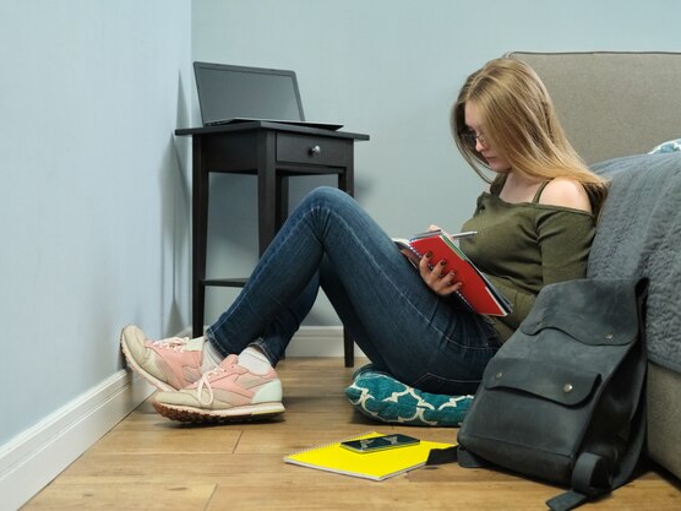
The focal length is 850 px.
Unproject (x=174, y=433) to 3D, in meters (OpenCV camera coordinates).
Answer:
(-0.34, 0.36, 1.73)

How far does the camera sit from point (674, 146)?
201 cm

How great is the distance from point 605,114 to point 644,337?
146cm

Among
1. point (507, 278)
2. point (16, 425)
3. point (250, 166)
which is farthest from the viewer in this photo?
point (250, 166)

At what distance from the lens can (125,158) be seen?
75.7 inches

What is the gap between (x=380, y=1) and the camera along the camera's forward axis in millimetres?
2897

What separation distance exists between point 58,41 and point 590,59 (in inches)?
70.6

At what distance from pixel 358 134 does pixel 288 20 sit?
498 mm

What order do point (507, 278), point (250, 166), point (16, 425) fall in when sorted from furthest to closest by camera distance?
point (250, 166), point (507, 278), point (16, 425)

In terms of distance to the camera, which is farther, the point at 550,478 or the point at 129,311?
the point at 129,311

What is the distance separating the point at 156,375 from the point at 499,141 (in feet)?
2.89

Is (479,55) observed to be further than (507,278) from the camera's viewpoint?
Yes

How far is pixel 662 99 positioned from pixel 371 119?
3.06ft

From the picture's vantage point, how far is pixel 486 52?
289cm

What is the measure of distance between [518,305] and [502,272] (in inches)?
4.0

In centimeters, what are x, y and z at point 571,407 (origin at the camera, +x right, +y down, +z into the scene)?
(34, 23, 126)

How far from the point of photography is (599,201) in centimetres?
166

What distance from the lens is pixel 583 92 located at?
266cm

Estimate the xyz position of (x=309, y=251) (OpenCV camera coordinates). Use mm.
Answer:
(-65, -8, 1777)

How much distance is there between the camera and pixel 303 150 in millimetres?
2519

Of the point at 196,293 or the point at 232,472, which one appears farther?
the point at 196,293

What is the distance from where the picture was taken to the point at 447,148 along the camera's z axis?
290cm

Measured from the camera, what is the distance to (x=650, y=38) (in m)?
2.87
